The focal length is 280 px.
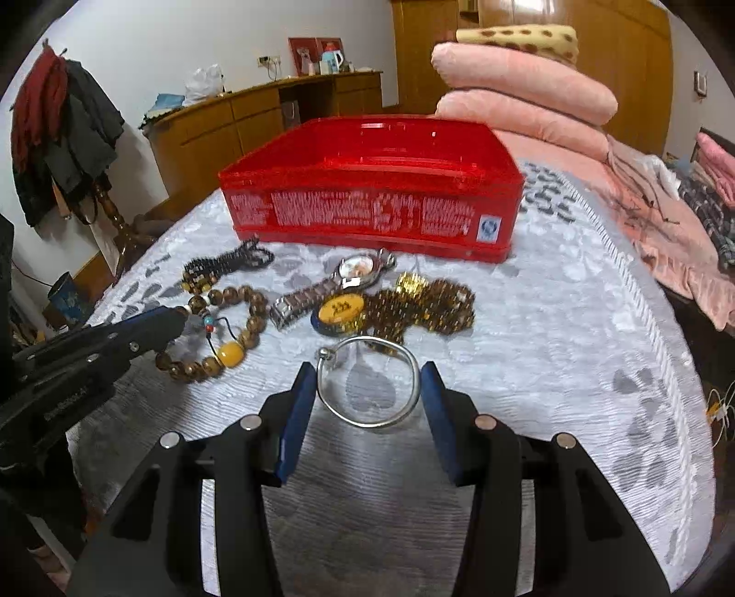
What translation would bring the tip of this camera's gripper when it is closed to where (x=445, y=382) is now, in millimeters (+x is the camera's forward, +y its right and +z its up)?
(6, 38, -5)

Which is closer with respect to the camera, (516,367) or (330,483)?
(330,483)

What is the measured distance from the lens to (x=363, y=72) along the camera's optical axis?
1.937 meters

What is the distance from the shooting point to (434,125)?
316 millimetres

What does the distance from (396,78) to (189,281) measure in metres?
4.265

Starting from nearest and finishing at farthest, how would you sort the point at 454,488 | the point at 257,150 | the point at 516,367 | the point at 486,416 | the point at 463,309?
the point at 486,416, the point at 454,488, the point at 516,367, the point at 463,309, the point at 257,150

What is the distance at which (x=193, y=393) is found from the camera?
13.6cm

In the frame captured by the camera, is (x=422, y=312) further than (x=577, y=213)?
No

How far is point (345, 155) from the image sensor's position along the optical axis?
0.378 metres

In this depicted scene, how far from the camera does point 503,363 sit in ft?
0.458

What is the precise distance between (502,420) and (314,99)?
98.15 inches

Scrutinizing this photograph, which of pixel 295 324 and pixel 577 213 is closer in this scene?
pixel 295 324

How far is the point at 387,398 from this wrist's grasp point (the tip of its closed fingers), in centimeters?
1.4

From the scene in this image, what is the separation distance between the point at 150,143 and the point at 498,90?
1.890m

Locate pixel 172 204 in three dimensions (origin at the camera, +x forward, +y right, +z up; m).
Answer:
(1.491, -1.323, 0.659)

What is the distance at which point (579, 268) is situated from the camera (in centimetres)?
18.7

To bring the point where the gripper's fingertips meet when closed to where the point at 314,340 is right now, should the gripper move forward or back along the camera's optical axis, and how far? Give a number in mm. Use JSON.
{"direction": "forward", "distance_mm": 31}

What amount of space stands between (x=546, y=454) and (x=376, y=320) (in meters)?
0.115

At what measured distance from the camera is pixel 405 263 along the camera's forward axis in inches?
8.01

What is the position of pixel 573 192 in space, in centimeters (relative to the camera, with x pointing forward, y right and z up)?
(29.4, 28.4, 15.2)

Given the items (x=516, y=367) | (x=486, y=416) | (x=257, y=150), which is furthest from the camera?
(x=257, y=150)

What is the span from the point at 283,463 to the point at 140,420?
5.23 inches

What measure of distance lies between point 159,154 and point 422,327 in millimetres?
1908

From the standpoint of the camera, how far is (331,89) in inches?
69.74

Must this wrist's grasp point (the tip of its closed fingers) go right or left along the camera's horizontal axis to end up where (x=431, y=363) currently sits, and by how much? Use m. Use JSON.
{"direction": "right", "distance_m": 0.025}

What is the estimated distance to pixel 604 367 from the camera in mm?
125

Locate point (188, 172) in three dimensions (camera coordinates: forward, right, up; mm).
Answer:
(1179, -970, 693)
